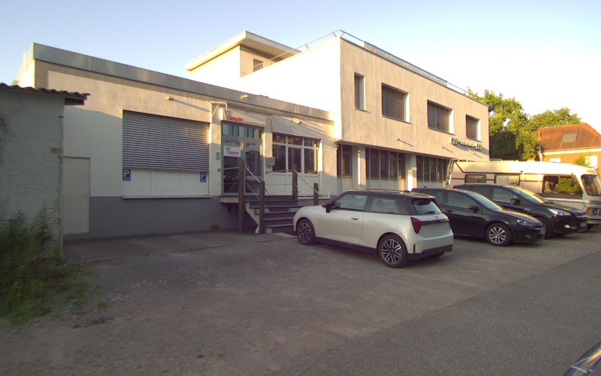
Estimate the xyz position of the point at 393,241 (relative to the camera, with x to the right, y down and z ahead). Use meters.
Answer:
(1.84, 1.02, 7.25)

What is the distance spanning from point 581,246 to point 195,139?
11.7m

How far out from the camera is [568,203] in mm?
12261

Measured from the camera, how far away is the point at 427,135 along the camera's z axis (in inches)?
912

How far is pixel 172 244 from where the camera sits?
335 inches

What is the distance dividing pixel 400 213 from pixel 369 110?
40.7 feet

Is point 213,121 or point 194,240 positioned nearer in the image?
point 194,240

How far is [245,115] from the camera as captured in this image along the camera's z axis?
1365 cm

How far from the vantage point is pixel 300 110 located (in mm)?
15853

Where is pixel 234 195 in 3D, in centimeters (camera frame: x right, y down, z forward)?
(-226, 25, 1226)

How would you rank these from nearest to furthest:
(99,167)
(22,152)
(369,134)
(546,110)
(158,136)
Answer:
(22,152)
(99,167)
(158,136)
(369,134)
(546,110)

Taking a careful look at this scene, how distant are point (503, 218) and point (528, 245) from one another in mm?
939

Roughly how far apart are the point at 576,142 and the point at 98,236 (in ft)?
154

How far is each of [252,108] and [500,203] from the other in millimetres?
8890

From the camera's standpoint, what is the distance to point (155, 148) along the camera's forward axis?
1142 centimetres

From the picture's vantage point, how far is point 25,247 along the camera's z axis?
5.67 m

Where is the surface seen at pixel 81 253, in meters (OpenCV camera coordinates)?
(-4.52, 1.29, 7.38)

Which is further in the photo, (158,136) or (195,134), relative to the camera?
(195,134)

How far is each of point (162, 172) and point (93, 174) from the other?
2081 millimetres

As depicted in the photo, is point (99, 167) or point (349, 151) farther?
point (349, 151)

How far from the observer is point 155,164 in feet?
37.5

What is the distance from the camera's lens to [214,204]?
41.8ft

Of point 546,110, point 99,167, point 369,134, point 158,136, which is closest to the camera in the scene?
point 99,167
